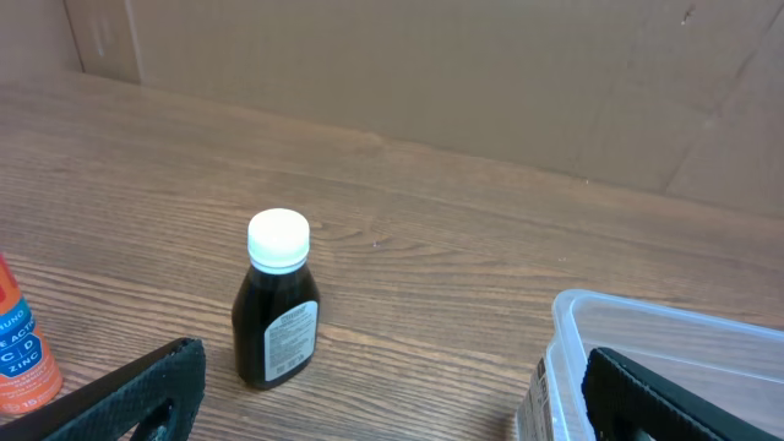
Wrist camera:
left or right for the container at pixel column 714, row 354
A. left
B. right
B. right
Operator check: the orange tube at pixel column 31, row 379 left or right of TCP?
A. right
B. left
B. left
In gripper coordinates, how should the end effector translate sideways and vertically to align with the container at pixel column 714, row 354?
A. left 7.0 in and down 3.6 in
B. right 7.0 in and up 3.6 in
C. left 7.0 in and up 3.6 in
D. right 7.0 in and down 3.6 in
D. right 7.0 in and down 3.6 in
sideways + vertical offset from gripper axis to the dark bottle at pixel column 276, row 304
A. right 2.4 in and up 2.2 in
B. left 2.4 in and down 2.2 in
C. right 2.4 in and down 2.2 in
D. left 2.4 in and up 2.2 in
B. left 2.4 in and down 2.2 in
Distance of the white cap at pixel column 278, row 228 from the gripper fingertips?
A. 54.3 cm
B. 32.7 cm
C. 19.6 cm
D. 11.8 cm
D. 11.8 cm
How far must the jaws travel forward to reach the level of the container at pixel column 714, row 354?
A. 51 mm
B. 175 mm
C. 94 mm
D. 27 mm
C. 94 mm
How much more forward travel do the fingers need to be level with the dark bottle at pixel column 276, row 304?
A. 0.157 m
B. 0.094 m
B. 0.094 m
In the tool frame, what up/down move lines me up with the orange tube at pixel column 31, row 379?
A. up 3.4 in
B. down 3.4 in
B. down 3.4 in
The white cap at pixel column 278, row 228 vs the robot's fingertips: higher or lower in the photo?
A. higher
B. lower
A. higher
